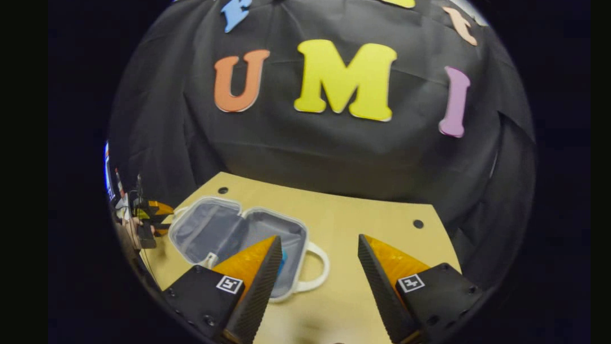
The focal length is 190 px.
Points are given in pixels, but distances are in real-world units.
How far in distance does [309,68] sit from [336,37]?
0.583 feet

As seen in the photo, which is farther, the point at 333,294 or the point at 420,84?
the point at 420,84

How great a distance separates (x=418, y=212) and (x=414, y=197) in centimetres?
8.8

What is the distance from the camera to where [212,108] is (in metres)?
0.758

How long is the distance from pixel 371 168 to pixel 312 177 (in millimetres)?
248

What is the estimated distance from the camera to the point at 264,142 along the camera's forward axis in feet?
2.504

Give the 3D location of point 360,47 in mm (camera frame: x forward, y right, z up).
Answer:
(492, 182, 493)

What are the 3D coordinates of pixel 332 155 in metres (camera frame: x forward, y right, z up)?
(0.711, 0.103, 0.075)

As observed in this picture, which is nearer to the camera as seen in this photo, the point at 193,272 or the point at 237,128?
the point at 193,272

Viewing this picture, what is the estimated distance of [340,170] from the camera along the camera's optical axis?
735mm

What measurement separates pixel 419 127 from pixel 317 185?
49.2 cm

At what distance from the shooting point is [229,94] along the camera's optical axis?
0.708m

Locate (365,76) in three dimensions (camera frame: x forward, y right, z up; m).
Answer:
(0.537, 0.201, 0.375)

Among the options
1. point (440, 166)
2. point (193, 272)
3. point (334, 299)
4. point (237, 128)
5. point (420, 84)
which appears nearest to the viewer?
point (193, 272)

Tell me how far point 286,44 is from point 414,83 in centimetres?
49.8

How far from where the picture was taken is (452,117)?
1.633ft

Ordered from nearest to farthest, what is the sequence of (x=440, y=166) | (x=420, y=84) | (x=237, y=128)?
(x=420, y=84) → (x=440, y=166) → (x=237, y=128)

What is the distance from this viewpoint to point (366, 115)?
0.603 meters

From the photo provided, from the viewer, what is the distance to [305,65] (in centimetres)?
57.7

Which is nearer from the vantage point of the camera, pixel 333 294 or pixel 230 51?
pixel 333 294

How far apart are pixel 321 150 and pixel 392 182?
1.071ft

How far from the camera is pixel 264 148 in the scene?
30.50 inches

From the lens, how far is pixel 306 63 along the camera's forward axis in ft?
1.880
